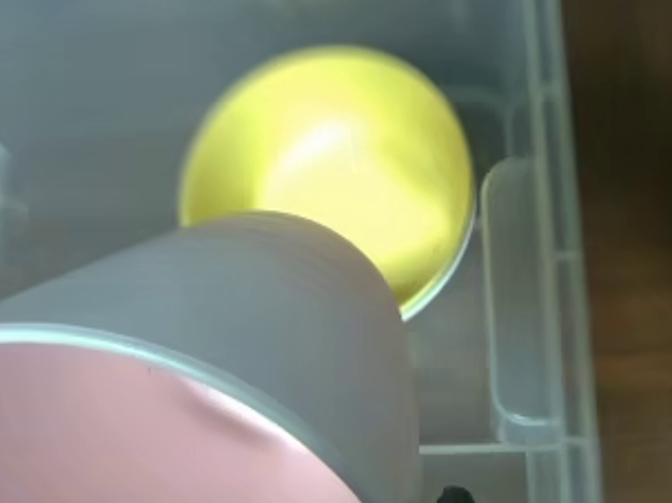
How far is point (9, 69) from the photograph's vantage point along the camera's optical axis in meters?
0.353

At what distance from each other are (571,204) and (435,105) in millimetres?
104

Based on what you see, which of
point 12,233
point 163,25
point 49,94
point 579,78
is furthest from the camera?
point 12,233

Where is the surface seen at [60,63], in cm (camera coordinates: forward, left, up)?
(34.8, 12.4, 8.6)

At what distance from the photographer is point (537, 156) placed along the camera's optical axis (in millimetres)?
206

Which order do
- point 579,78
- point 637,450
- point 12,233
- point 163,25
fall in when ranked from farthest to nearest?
point 12,233 → point 579,78 → point 163,25 → point 637,450

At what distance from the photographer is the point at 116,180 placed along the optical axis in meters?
0.394

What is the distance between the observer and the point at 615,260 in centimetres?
31.8

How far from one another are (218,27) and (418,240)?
0.411ft

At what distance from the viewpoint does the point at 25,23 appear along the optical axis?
12.50 inches

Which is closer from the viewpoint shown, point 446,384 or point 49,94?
point 446,384

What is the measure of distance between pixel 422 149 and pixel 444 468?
0.142 metres

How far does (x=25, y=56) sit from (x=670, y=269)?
306 mm

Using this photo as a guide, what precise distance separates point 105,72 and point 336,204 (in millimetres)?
126

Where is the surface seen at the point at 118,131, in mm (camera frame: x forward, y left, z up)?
(403, 115, 64)

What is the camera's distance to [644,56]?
1.114 feet

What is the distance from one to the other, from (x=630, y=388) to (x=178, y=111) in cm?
26.1

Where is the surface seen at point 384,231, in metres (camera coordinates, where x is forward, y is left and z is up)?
(0.328, -0.023, 0.009)

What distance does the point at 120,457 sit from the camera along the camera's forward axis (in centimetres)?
13.5

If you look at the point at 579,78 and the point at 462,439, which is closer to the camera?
the point at 462,439

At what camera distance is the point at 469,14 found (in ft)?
1.001

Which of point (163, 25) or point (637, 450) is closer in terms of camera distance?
point (637, 450)

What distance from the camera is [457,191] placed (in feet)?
0.946
